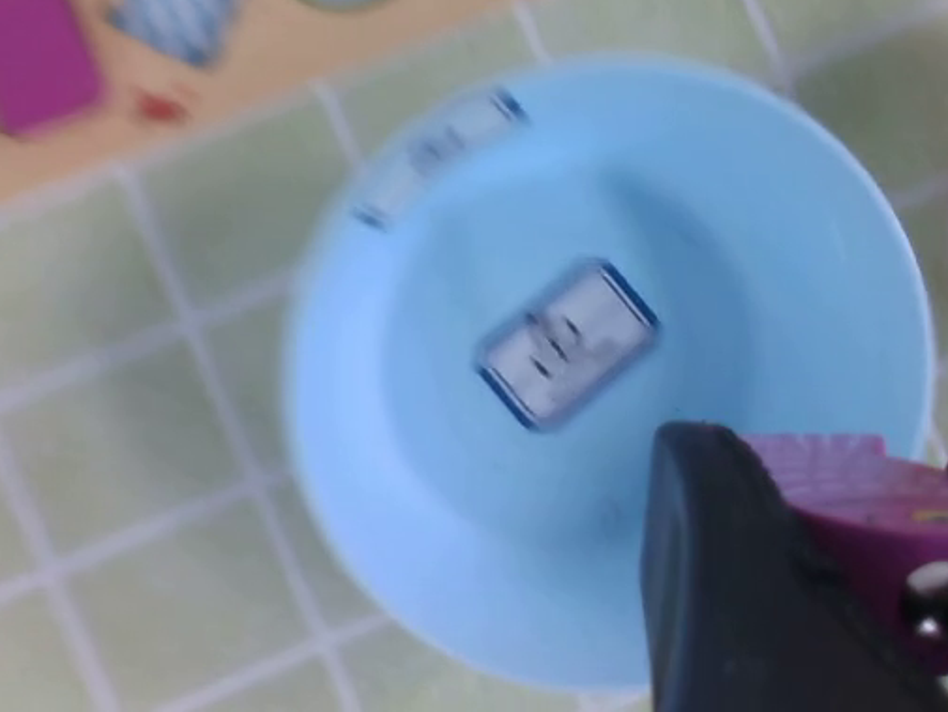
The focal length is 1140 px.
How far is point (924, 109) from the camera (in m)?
0.261
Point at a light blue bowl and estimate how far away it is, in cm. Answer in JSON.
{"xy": [378, 431], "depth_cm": 24.7}
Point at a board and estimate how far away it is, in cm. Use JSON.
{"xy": [228, 53], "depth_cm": 25.6}
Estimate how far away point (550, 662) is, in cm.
21.6
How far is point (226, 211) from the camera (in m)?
0.256
